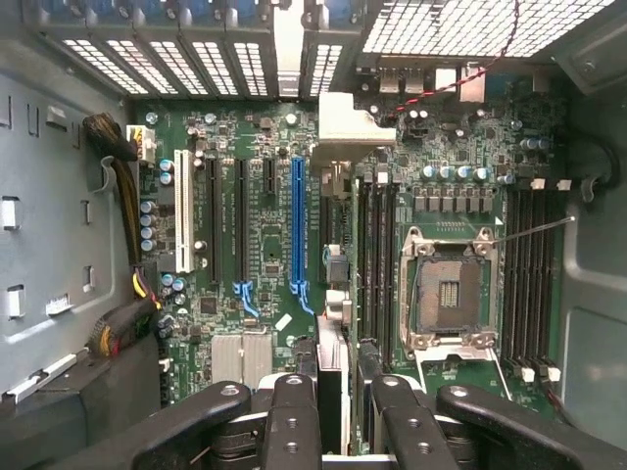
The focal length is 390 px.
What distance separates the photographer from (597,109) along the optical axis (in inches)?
10.55

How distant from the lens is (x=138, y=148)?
0.829 ft

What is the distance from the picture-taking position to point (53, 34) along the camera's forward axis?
0.174 metres

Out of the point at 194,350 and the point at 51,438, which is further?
the point at 194,350

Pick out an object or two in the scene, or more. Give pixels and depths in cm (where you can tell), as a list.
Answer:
- upright gpu [333, 294]
- motherboard [451, 156]: 28.9 cm

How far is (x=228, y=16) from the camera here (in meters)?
0.170

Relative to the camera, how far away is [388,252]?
28.8 centimetres

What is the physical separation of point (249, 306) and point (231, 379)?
0.183ft

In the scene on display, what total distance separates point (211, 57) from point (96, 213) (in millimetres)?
117

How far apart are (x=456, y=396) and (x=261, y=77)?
0.671 ft

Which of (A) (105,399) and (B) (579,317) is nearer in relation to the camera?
(A) (105,399)

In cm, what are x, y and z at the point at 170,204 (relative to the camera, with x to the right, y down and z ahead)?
(-10.1, -2.5, 27.4)

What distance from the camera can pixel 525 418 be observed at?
90mm

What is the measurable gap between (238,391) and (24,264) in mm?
132

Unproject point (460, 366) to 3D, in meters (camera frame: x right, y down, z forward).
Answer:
(0.117, 0.100, 0.302)

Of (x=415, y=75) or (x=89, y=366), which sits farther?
(x=415, y=75)

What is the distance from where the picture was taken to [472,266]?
0.963ft

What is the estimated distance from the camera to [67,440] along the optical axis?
165mm
